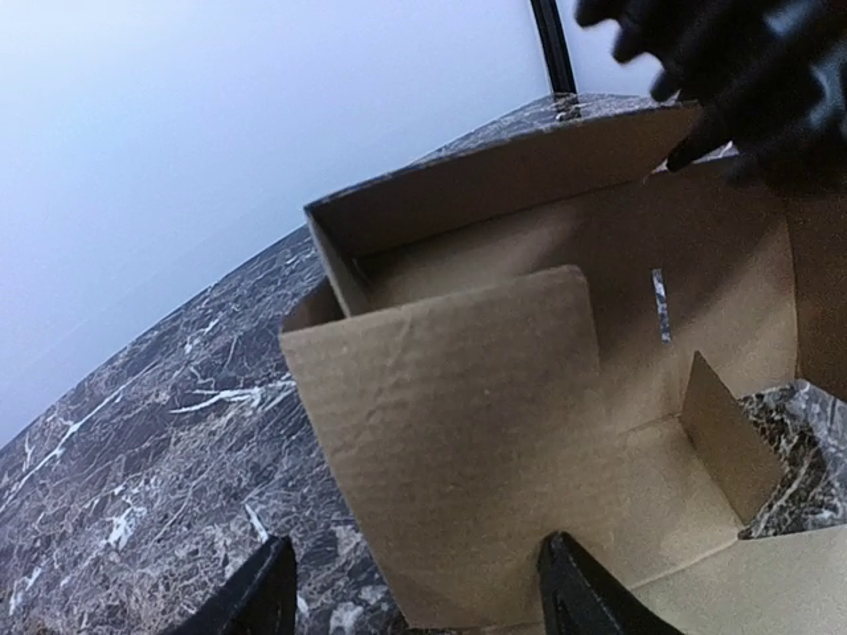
1. Please tell me the depth of the box at <504, 390> as seen from the camera.
[A] 8.1 cm
[B] 11.7 cm
[A]
2. Is the closest approach of the TCP's axis to the box at <504, 390> within 3 cm?
[A] Yes
[B] No
[B]
